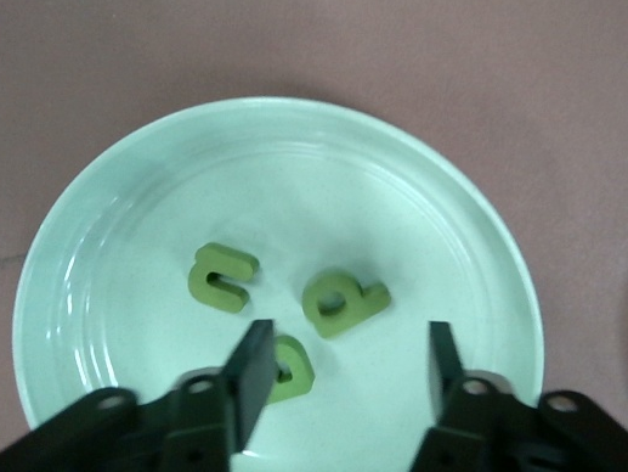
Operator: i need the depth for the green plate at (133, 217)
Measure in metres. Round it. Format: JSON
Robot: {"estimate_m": 0.18}
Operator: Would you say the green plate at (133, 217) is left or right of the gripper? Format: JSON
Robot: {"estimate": "left"}
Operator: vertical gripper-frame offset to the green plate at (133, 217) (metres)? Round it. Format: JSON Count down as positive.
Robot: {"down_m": -0.05}
